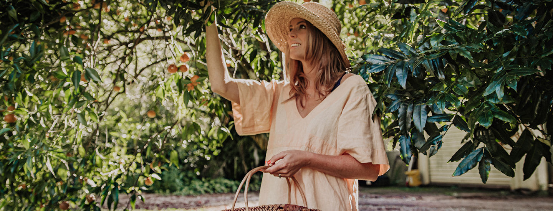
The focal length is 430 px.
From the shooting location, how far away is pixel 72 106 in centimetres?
185

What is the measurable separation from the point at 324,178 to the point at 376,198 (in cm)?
705

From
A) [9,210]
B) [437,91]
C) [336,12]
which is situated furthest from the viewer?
[336,12]

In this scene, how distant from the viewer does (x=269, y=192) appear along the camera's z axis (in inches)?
58.6

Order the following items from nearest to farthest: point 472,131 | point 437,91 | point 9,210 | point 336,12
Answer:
point 472,131 < point 437,91 < point 9,210 < point 336,12

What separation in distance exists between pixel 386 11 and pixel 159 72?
177 centimetres

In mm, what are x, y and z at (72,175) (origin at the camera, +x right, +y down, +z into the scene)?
(-1245, 426, 2602)

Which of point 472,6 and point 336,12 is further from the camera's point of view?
point 336,12

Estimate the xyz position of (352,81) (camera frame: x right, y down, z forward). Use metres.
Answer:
(0.26, -0.08, 1.47)

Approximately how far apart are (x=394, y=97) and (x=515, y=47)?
1.28 feet

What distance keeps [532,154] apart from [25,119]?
2.13 m

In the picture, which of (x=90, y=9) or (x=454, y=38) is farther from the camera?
(x=90, y=9)

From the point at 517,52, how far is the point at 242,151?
27.6 ft

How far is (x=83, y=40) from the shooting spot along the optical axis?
2.93m

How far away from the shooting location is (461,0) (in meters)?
1.94

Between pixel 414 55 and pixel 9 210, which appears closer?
pixel 414 55

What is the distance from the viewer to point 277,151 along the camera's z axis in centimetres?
152

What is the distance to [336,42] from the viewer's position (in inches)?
63.8

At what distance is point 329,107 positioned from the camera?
1461 mm

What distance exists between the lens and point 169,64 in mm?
2773

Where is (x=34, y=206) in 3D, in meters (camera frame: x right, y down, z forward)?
(-1.37, 0.57, 2.41)

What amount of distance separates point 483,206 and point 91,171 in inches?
224

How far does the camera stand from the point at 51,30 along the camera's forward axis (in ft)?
7.42
